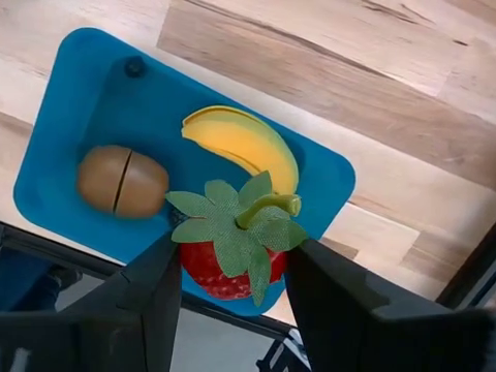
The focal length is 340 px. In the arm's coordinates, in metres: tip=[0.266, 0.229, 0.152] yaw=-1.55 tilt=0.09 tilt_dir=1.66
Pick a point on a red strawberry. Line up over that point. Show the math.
Red strawberry: pixel (226, 288)
Where the gripper would land: (237, 242)
Offset right in the picture ≈ -0.003 m
Offset up in the picture ≈ -0.005 m
Picture right, in the arm's axes = (cos(yaw), sin(yaw)) = (cos(-1.55), sin(-1.55)) = (0.021, -1.000)
Picture up, in the arm's axes = (-sin(yaw), cos(yaw)) = (1.000, 0.021)
Move = offset right * picture right + offset up * picture up = -0.003 * (0.021, -1.000) + (-0.005) * (1.000, 0.021) = (-0.005, 0.003) m
Target = tip + move = (0.266, 0.229) + (-0.005, 0.003) = (0.261, 0.232) m
Distance to move = sqrt((-0.005)^2 + 0.003^2) = 0.006 m
Lined up before the move (within 0.02 m)? 0.006 < 0.02, so yes
